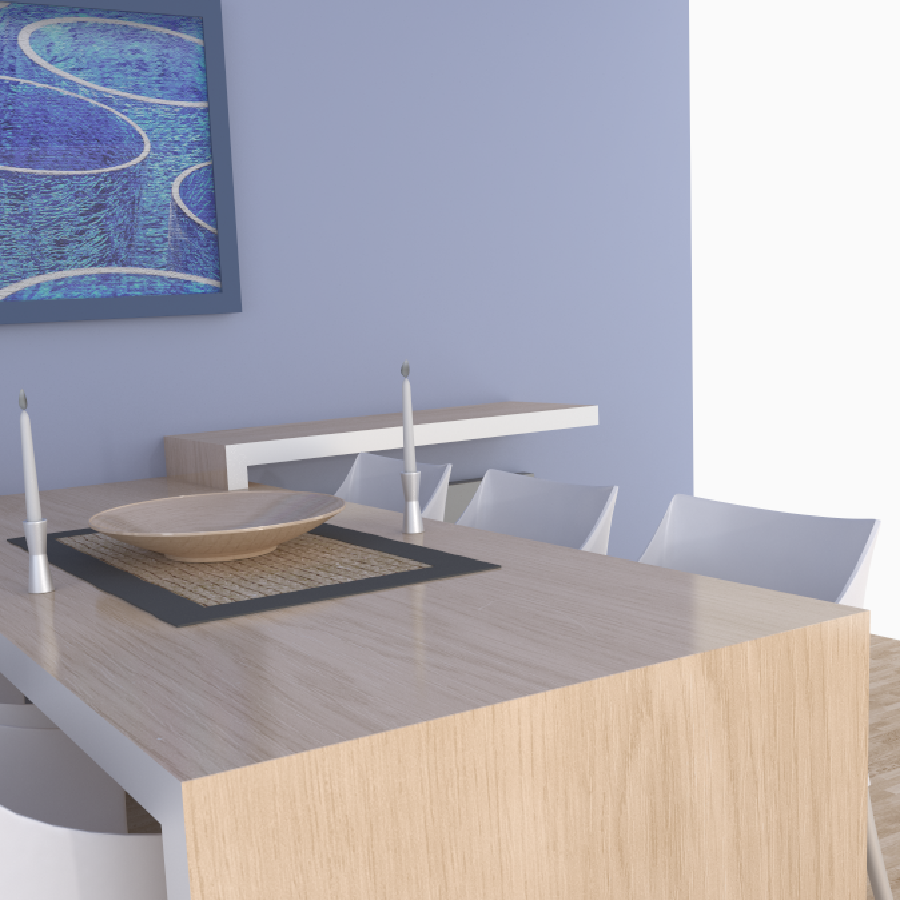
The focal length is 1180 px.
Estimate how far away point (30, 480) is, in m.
1.990
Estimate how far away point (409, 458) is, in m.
2.351
